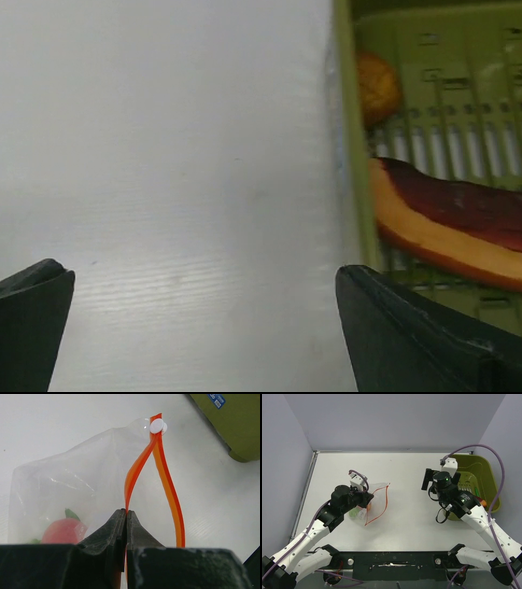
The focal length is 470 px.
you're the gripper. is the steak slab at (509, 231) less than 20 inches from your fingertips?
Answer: Yes
